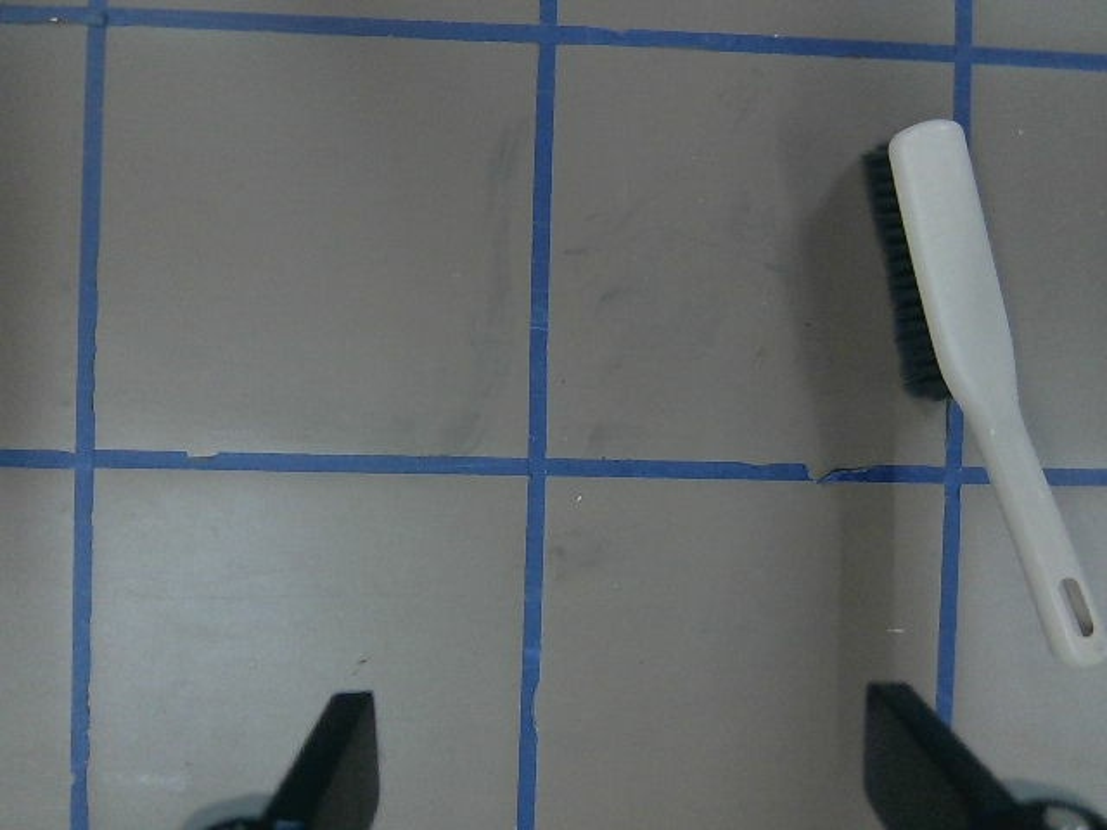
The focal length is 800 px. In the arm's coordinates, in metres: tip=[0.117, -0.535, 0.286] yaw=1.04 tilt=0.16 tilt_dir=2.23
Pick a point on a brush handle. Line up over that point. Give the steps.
Brush handle: at (1066, 612)
Going straight down, the gripper lands at: (553, 547)
Offset right in the picture: about 0.232 m
Offset up in the picture: about -0.026 m
Picture right, in the arm's axes = (cos(yaw), sin(yaw)) = (cos(1.04), sin(1.04)) = (0.506, 0.862)
Picture up, in the arm's axes = (-sin(yaw), cos(yaw)) = (-0.862, 0.506)
Move = offset right * picture right + offset up * picture up = 0.232 * (0.506, 0.862) + (-0.026) * (-0.862, 0.506) = (0.140, 0.187) m
Target = tip + move = (0.117, -0.535) + (0.140, 0.187) = (0.257, -0.348) m
Distance to move = sqrt(0.140^2 + 0.187^2) = 0.234 m
Already lined up (within 0.02 m)? 0.234 >= 0.02, so no
